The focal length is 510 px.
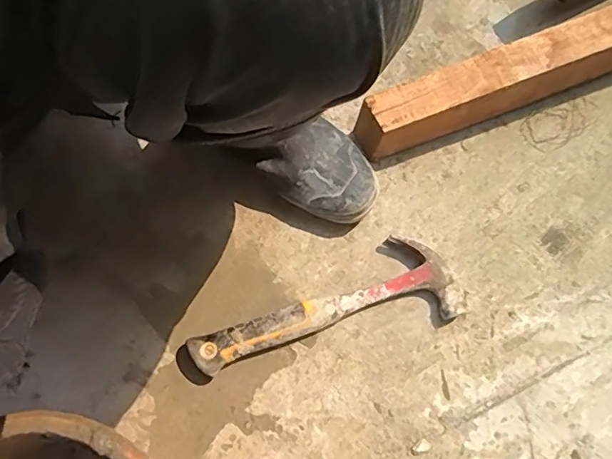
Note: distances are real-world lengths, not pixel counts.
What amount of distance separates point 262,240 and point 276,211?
0.120ft

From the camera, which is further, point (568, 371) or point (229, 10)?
point (568, 371)

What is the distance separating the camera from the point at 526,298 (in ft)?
1.814

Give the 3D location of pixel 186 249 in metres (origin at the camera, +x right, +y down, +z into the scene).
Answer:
(-0.129, 0.022, 0.552)

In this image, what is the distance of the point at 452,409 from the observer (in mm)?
518

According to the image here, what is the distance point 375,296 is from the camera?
0.530 meters

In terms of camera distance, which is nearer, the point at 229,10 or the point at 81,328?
the point at 229,10

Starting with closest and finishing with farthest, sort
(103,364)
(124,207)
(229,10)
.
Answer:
(229,10) < (103,364) < (124,207)

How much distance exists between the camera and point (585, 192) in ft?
1.937

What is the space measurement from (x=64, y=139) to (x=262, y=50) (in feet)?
1.625

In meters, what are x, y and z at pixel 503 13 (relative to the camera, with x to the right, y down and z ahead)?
(0.254, -0.278, 0.661)

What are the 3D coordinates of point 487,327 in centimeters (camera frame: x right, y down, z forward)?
(19.2, 10.4, 54.3)

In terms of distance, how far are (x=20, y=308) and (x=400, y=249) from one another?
1.268 ft

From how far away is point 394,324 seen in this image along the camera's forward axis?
1.765 feet

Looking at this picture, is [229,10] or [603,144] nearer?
[229,10]

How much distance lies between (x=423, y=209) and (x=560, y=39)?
23.2cm

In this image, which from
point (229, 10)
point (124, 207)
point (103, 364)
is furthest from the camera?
point (124, 207)

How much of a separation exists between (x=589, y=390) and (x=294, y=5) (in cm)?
53.7

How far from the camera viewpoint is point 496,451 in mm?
510

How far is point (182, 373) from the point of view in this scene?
51.5 cm

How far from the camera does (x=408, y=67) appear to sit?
63.5cm

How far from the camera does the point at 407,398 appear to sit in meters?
0.519

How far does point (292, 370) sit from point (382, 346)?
0.097 metres
